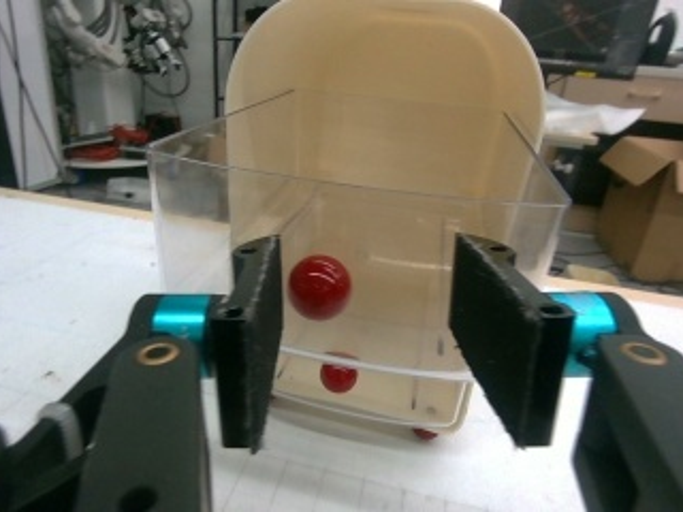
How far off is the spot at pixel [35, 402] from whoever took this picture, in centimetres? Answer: About 25 centimetres
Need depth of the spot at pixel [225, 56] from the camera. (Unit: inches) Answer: About 122 inches
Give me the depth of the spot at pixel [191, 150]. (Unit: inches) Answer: About 7 inches
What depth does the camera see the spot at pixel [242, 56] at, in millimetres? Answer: About 190 millimetres
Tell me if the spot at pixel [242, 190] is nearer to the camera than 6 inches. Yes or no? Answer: Yes
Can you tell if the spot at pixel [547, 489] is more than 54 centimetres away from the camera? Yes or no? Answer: No
